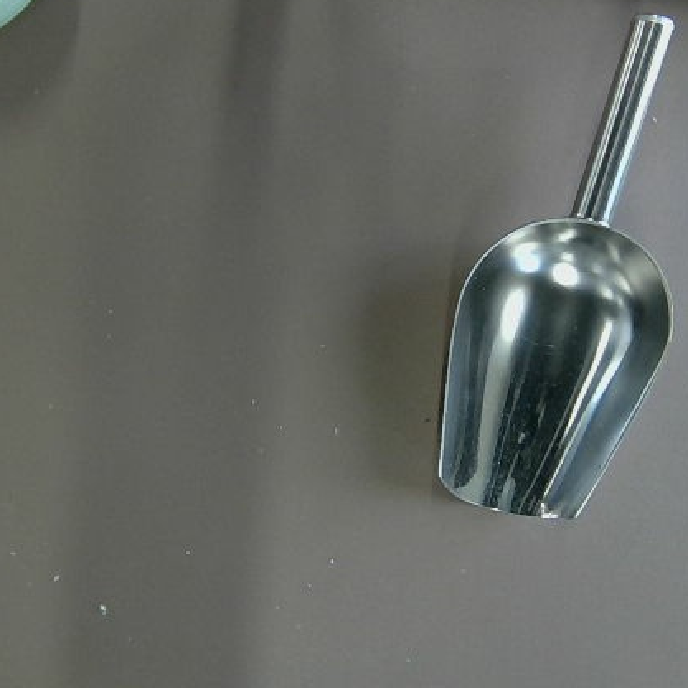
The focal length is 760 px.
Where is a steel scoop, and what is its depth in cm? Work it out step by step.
Pixel: (565, 309)
Opposite edges: (508, 236), (671, 301)
Size in the image = sqrt((671 - 508)^2 + (301 - 236)^2) = 175 px
Actual size: about 7.8 cm
Depth = focal length * actual size / size in the image = 760 * 7.8 / 175 = 33.9 cm
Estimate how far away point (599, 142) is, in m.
0.342
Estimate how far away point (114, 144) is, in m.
0.380
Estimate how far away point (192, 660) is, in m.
0.372
